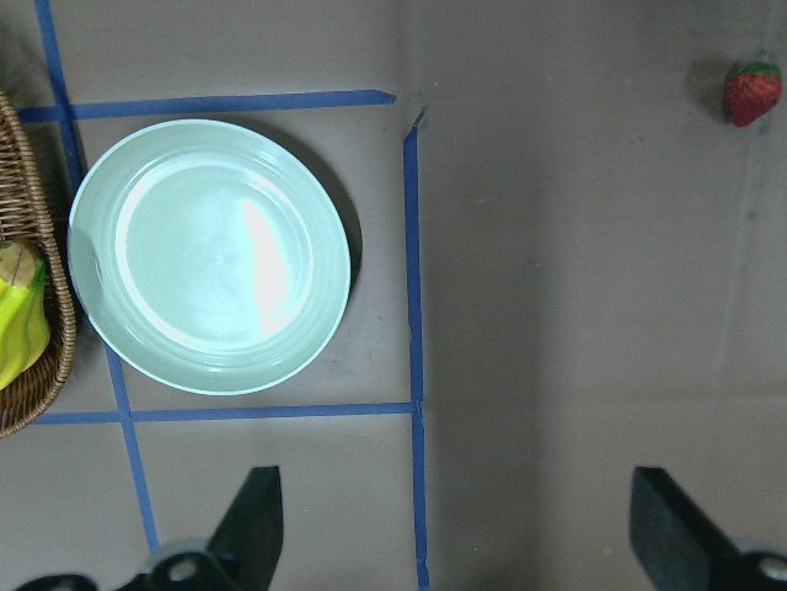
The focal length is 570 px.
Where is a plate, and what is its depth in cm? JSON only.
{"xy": [209, 257], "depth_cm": 41.6}
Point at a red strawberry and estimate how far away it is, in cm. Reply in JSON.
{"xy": [753, 91], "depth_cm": 36.0}
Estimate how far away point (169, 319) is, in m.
0.428
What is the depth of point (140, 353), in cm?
42.4
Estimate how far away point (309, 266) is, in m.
0.416
